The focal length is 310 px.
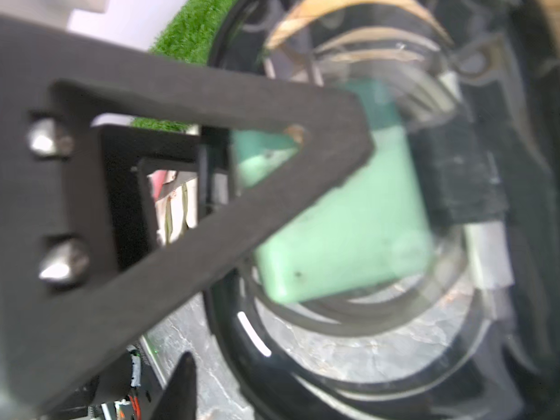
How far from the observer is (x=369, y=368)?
77 mm

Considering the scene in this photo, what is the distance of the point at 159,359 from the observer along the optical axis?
1.308ft

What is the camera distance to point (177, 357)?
38.1 cm

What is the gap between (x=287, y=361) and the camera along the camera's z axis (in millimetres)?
82

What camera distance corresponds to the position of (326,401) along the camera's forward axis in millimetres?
76

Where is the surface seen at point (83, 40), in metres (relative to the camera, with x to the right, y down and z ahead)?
(-0.034, -0.027, 0.046)

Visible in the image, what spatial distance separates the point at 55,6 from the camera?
67 millimetres

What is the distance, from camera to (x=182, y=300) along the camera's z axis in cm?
5.2

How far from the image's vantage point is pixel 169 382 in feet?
0.248

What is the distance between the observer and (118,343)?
4.6cm
